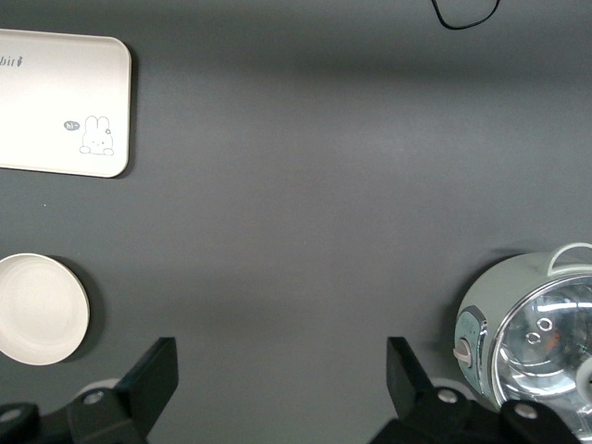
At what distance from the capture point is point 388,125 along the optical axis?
0.557 m

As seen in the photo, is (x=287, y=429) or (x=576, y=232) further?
(x=287, y=429)

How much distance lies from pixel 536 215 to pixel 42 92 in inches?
32.53

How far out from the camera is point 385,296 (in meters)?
0.591

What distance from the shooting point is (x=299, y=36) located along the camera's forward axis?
1.809 ft

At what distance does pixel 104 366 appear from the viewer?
64.1 cm

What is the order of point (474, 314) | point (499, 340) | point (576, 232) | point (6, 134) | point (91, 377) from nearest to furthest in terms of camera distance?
point (499, 340) < point (474, 314) < point (576, 232) < point (6, 134) < point (91, 377)

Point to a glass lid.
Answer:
(537, 334)

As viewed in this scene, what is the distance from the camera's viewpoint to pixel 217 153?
58.1 centimetres

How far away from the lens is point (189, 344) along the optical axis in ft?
2.049

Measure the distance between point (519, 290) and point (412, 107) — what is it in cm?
30.3

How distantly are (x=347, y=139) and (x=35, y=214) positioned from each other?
21.58 inches

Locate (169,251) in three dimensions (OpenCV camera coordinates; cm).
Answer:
(-21.9, 4.7, 60.7)

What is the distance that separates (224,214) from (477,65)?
45.7 centimetres

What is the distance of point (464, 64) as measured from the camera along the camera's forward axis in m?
0.539

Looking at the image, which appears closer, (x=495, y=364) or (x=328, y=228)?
(x=495, y=364)

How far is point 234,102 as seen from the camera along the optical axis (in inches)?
22.43

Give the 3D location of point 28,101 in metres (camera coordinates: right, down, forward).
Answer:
(-0.450, -0.203, 0.591)
